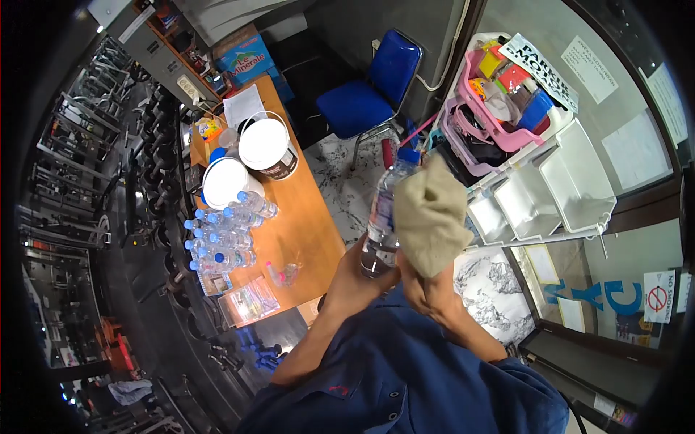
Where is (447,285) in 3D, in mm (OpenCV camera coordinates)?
(115, 86, 261)

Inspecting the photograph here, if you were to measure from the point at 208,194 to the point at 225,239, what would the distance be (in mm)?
183

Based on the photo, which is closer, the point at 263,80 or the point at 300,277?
the point at 300,277

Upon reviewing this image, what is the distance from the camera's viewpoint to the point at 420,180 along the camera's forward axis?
224mm

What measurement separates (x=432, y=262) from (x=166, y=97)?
1.834 m

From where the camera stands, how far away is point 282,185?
2.953 ft

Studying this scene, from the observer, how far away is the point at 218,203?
0.688 m

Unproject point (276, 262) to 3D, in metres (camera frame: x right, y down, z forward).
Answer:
(-0.331, 0.178, 0.866)

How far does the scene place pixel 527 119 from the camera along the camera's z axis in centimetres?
46.5

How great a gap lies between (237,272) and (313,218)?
0.421 metres

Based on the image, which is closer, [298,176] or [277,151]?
[277,151]

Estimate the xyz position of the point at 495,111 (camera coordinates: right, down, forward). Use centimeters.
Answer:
(45.6, -35.4, 57.4)

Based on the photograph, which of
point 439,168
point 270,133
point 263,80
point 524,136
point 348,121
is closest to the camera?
point 439,168

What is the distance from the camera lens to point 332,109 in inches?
50.40

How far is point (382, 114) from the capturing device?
133.2cm

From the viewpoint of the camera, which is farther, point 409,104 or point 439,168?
point 409,104

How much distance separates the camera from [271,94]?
102.2 centimetres

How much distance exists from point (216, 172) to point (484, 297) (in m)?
1.984

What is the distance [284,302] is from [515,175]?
47.52 inches

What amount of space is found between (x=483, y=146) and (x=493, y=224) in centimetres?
57.2

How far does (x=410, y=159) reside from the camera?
280 millimetres

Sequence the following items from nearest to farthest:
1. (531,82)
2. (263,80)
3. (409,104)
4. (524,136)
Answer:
(531,82) < (524,136) < (263,80) < (409,104)

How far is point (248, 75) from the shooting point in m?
1.360
